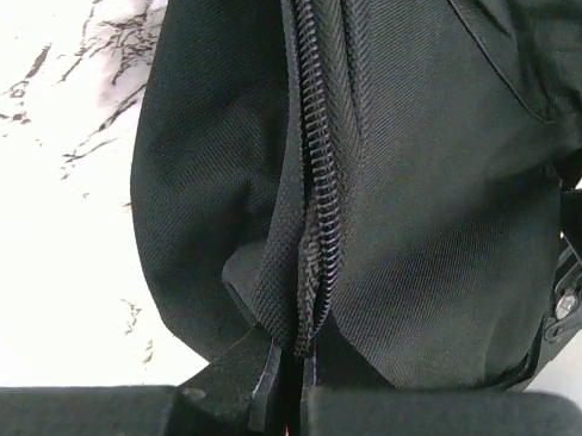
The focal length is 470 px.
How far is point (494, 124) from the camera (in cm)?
25.7
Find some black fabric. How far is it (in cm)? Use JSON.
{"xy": [474, 69], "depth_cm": 23.4}
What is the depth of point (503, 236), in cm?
27.2
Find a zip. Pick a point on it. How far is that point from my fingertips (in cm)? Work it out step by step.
Where the fingertips would meet: at (301, 307), depth ≈ 14.9 cm
Zip: at (320, 256), depth ≈ 10.6 cm
Ahead = object depth - fingertip depth = 10.6 - 14.9 = -4.3 cm
Right of the fingertips ≈ 0.6 cm
Down from the fingertips ≈ -1.7 cm
Total distance = sqrt(ahead^2 + right^2 + down^2) = sqrt((-4.3)^2 + 0.6^2 + (-1.7)^2) = 4.7 cm
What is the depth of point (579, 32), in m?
0.25
